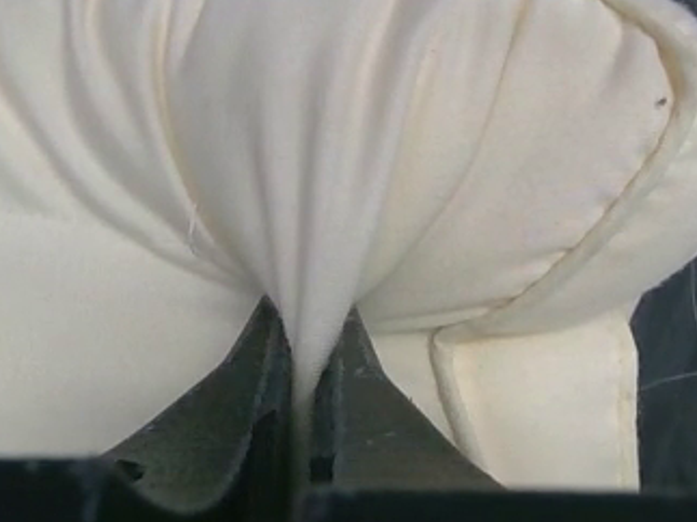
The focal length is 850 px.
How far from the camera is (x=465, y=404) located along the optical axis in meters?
0.159

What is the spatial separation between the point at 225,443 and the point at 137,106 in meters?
0.104

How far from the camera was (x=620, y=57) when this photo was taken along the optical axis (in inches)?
6.25

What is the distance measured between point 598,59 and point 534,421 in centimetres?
7.0

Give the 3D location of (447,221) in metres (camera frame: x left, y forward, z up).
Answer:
(-0.018, 0.154, 0.007)

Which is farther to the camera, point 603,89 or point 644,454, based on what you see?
point 644,454

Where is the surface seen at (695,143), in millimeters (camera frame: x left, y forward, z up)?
(-62, 150, 21)

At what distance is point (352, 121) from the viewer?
0.498 feet

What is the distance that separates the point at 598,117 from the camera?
0.156 m

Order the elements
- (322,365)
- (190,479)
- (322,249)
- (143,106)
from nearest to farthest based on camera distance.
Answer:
(190,479), (322,365), (322,249), (143,106)

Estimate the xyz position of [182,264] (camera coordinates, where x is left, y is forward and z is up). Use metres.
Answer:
(0.035, 0.180, -0.001)

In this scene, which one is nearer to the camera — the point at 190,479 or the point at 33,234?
the point at 190,479

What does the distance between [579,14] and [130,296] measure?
0.108 meters

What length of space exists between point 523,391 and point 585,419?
1.4 centimetres

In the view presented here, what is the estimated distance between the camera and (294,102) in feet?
0.514

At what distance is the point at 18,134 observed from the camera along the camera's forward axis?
0.579 feet

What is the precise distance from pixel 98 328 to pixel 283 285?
5.5 centimetres

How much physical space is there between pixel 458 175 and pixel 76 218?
0.083 m

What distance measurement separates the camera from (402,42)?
157 mm

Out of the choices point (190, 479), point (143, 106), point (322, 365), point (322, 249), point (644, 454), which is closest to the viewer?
point (190, 479)

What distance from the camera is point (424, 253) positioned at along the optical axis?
153 mm

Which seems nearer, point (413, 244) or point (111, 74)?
point (413, 244)

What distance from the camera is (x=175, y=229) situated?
17.8 cm
